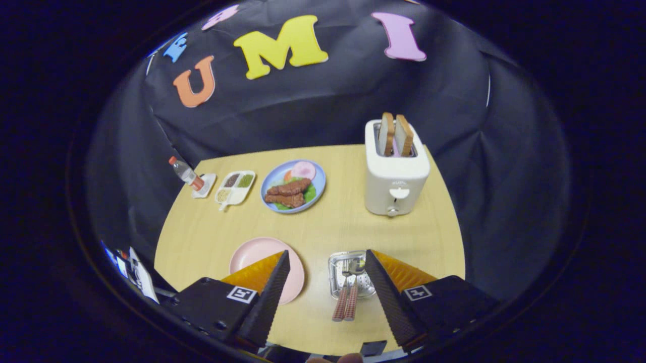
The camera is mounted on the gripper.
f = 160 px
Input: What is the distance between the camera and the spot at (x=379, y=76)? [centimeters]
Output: 43.1 cm
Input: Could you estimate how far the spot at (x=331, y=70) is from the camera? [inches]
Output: 17.2 in
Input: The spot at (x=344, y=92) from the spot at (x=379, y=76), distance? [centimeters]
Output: 15.1 cm
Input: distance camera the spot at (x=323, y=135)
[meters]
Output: 0.663 m
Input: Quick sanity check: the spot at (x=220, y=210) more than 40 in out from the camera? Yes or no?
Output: no
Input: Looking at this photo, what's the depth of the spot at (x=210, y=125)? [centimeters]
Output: 62.6 cm
